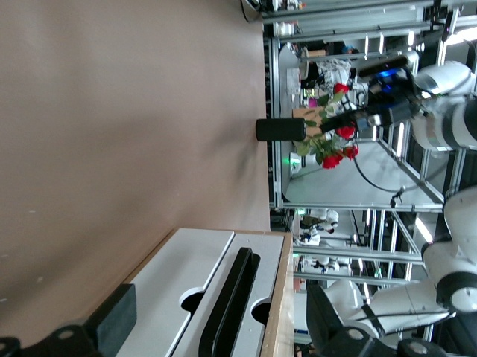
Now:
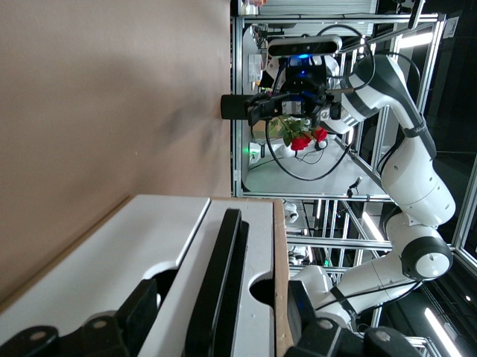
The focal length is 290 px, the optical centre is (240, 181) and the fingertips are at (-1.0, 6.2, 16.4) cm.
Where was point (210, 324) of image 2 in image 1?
[214, 335]
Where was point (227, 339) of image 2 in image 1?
[229, 346]
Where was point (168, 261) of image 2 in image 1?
[198, 286]
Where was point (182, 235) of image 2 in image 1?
[209, 265]
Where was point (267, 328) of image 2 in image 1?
[258, 339]
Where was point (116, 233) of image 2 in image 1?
[163, 263]
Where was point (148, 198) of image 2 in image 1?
[188, 232]
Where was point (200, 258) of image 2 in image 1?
[219, 284]
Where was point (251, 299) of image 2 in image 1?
[251, 318]
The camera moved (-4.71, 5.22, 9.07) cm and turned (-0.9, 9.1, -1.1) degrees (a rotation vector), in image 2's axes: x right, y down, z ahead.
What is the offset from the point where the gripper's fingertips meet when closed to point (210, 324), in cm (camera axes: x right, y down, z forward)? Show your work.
In image 1: (214, 335)
Lens distortion: small
Corrected for the turn = (214, 335) rotated by (0.9, -9.1, 1.1) degrees = (164, 332)
Shift in x = 164 - 210 = -46 px
Pixels from centre = 164 - 240 = -76 px
Depth = (focal length × move right - pixels from centre × move ahead) / shift = (290 × (-4.71) - (-76) × 9.07) / (-46) = (-1365.9 - (-689.32)) / (-46) = -676.58 / (-46) = 14.7 cm
Right of the camera = (x - centre x) × depth / focal length = (210 - 240) × 14.7 / 290 = -1.5 cm
Down from the camera = (y - centre y) × depth / focal length = (324 - 181) × 14.7 / 290 = 7.2 cm
Offset = (right, down, depth) - fingertips = (-1.5, 7.2, 14.7) - (-1.0, 6.2, 16.4) = (-0.5, 1.0, -1.7) cm
Is that point where the fingertips would close? yes
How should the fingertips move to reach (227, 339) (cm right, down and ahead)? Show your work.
In image 1: (229, 346)
Lens distortion: small
Corrected for the turn = (229, 346) rotated by (0.9, -9.1, 1.1) degrees = (179, 343)
Shift in x = 179 - 227 = -48 px
Pixels from centre = 179 - 240 = -61 px
Depth = (focal length × move right - pixels from centre × move ahead) / shift = (290 × (-4.71) - (-61) × 9.07) / (-48) = (-1365.9 - (-553.27)) / (-48) = -812.63 / (-48) = 16.9 cm
Right of the camera = (x - centre x) × depth / focal length = (227 - 240) × 16.9 / 290 = -0.8 cm
Down from the camera = (y - centre y) × depth / focal length = (339 - 181) × 16.9 / 290 = 9.2 cm
Offset = (right, down, depth) - fingertips = (-0.8, 9.2, 16.9) - (-1.0, 6.2, 16.4) = (0.2, 3.0, 0.5) cm
Is that point where the fingertips would close? no
